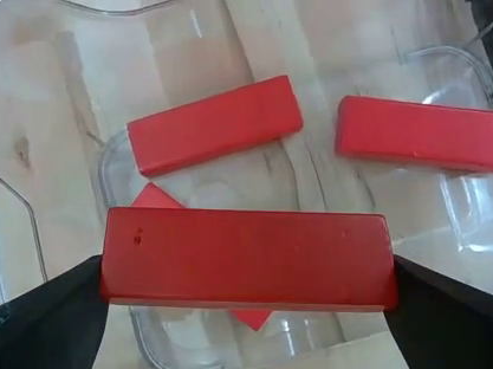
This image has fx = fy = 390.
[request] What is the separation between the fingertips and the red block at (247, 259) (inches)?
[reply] ~0.6 in
